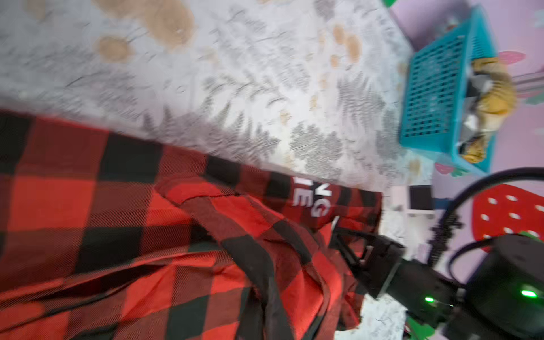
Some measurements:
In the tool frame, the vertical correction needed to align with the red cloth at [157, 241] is 1.6 inches down.
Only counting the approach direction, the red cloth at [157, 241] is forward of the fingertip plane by 2.7 inches.
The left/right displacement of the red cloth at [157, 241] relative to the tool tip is 3.8 inches to the left.
